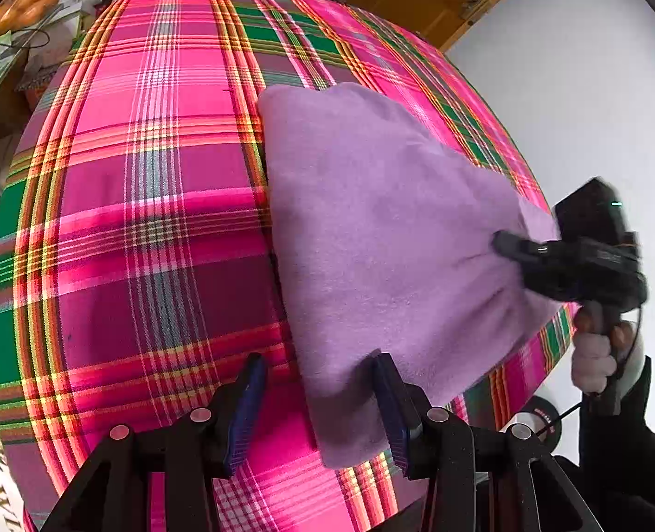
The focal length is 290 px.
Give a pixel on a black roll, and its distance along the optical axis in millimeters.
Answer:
(543, 417), 835 millimeters

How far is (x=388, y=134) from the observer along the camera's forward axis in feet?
0.652

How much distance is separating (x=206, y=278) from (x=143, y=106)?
132 mm

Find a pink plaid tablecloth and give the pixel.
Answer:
(148,208)

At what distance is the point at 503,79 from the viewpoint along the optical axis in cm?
86.9

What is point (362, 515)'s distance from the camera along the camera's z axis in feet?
0.372

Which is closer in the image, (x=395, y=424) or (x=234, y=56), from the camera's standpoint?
(x=395, y=424)

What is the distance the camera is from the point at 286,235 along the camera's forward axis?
13.9cm

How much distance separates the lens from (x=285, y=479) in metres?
0.107

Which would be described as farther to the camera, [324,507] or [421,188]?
[421,188]

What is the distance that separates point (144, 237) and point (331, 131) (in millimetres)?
129

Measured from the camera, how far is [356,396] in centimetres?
12.6

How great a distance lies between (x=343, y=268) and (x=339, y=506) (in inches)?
5.06

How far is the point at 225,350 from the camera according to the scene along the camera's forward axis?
0.390 feet

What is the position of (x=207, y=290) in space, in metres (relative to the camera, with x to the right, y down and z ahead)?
(-0.056, 0.011, 0.125)

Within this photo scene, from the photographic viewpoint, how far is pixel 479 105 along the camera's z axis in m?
0.479

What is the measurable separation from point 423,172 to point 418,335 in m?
0.121

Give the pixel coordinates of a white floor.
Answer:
(579,83)

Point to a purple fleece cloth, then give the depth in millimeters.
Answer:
(394, 245), 166 millimeters

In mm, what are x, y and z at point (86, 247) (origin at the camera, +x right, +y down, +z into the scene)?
(-116, -12, 102)
